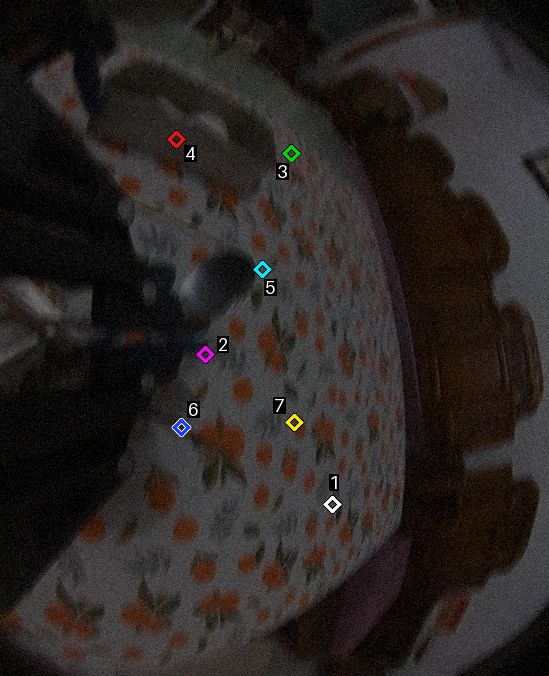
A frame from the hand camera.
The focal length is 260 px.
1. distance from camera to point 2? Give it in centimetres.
19.8 centimetres
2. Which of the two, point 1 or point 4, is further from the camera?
Point 1
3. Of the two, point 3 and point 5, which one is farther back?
Point 3
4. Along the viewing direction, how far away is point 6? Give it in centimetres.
17.0 centimetres
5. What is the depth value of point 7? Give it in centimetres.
24.9 centimetres
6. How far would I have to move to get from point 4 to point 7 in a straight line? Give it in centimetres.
29.9 centimetres
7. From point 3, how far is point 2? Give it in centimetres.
43.0 centimetres
